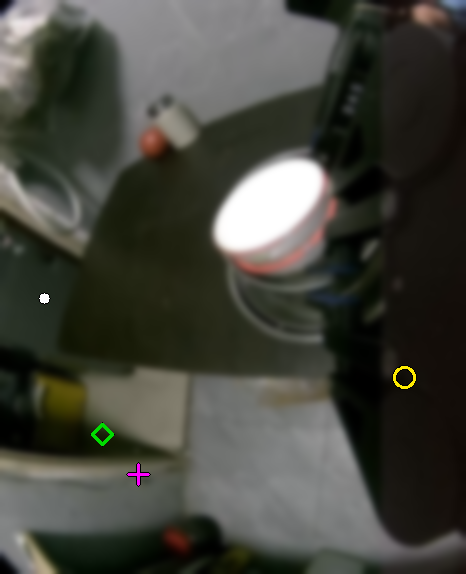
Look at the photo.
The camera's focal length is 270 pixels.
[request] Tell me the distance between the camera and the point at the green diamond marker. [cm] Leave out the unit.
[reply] 125.9
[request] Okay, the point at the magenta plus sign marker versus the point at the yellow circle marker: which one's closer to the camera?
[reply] point at the yellow circle marker
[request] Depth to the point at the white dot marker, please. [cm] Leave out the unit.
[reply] 90.4
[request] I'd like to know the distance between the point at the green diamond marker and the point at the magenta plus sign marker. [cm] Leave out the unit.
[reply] 69.0
